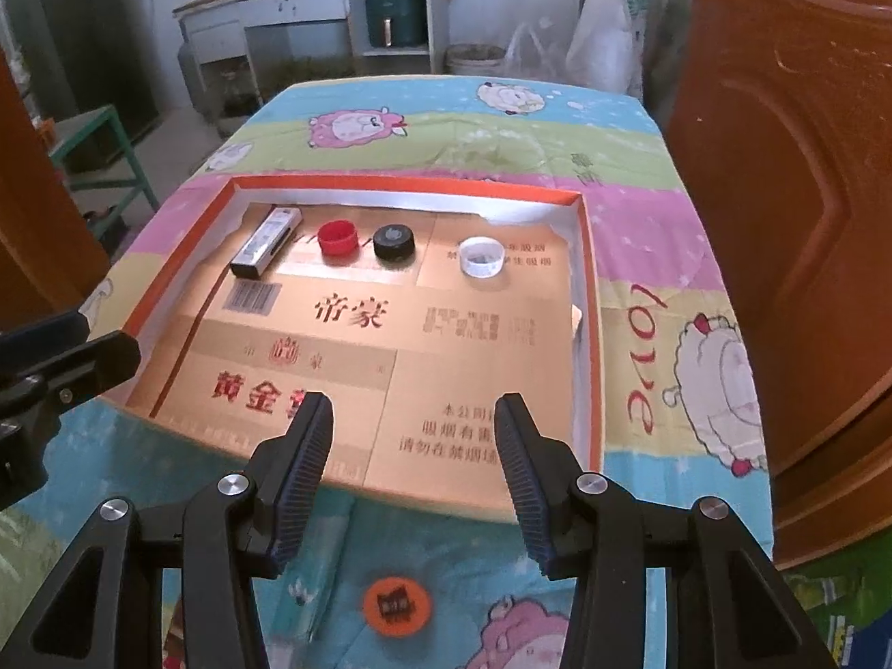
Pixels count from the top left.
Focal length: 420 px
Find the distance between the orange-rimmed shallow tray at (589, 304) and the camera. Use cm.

24 centimeters.

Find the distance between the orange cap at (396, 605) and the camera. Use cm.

15 centimeters.

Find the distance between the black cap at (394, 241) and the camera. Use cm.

30 centimeters.

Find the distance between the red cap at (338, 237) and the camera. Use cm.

32 centimeters.

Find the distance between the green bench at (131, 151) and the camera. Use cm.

132 centimeters.

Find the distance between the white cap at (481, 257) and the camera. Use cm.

28 centimeters.

